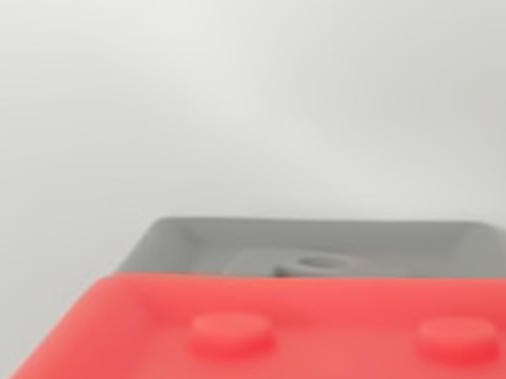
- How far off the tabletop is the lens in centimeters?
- 16.1 centimeters
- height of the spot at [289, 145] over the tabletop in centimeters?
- 0.0 centimeters
